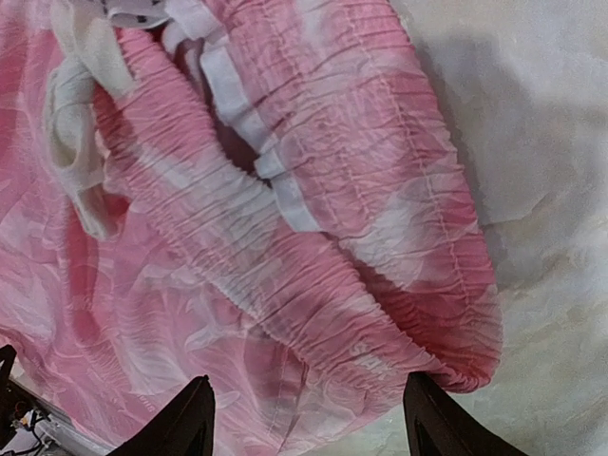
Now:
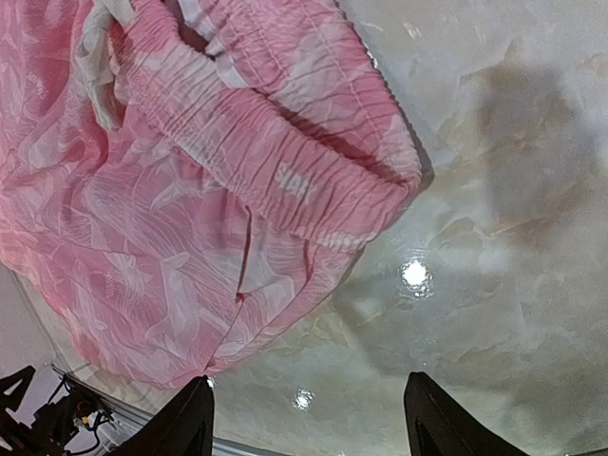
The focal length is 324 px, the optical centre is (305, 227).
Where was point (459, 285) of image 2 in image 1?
hidden
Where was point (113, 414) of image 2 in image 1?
[50, 416]
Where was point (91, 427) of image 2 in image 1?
[29, 427]
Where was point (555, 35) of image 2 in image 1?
[584, 193]
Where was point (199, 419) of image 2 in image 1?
on the gripper
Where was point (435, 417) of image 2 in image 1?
on the gripper
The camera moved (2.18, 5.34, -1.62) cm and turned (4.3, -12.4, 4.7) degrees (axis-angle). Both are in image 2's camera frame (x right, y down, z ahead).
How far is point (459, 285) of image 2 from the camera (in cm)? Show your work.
Match in image 1: hidden, so can't triangulate
Depth ~ 12.9 cm
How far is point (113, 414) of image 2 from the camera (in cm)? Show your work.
Match in image 1: (50, 416)
Lens distortion: too large to triangulate
Depth ~ 48.2 cm
